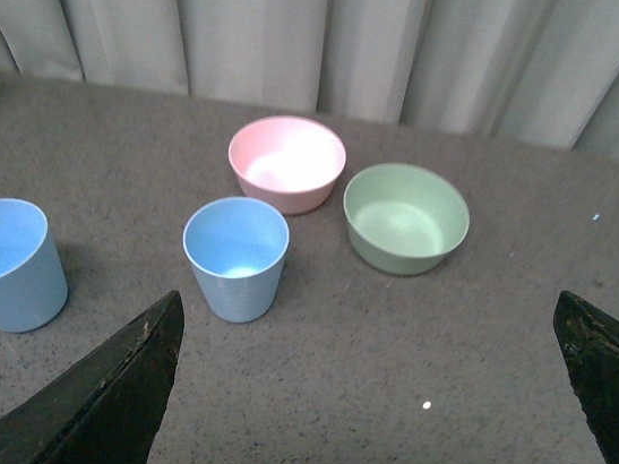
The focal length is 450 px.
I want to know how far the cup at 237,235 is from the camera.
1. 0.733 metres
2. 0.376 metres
2
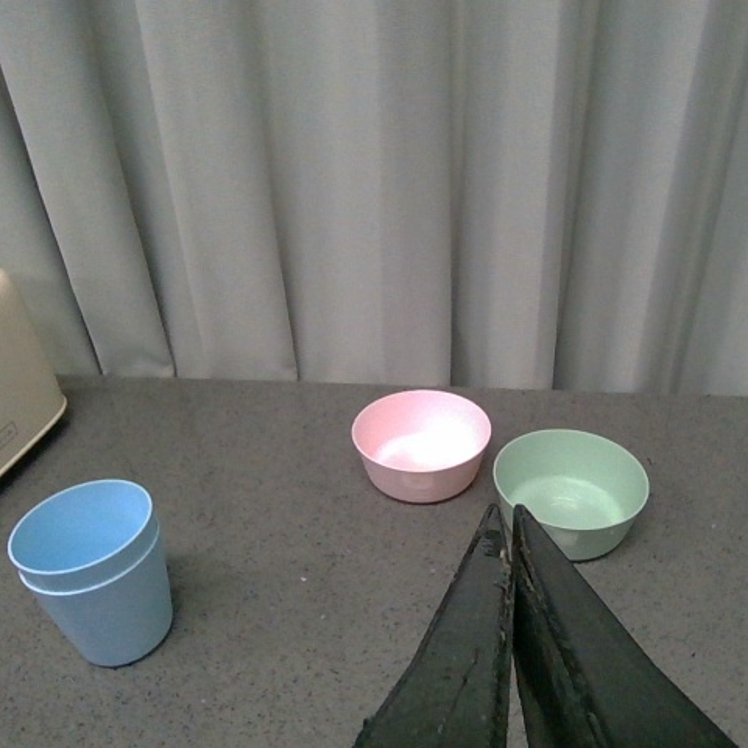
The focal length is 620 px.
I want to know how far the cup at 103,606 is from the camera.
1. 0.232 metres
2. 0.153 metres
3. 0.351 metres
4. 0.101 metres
3
